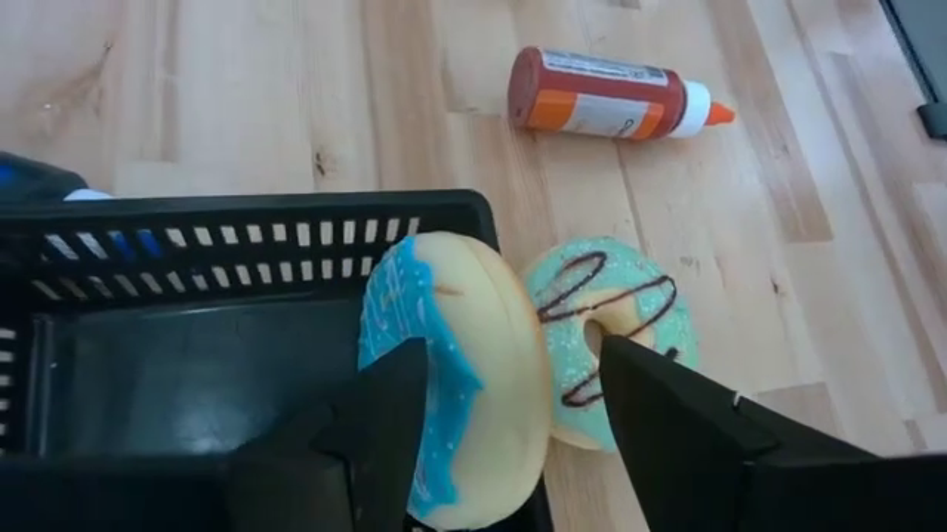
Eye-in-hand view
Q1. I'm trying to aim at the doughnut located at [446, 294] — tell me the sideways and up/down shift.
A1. left by 0.018 m and up by 0.009 m

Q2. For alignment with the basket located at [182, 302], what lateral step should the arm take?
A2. left by 0.115 m

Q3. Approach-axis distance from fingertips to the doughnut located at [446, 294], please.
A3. approx. 0.013 m

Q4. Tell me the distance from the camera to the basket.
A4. approx. 0.170 m

